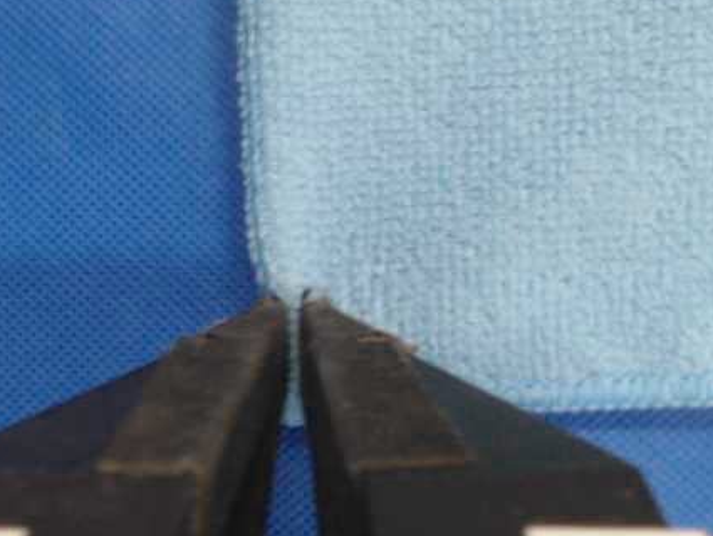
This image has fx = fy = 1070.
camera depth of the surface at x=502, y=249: 6 inches
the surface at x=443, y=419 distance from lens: 4 inches
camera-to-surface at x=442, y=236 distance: 6 inches
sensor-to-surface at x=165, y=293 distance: 6 inches
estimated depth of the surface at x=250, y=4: 6 inches
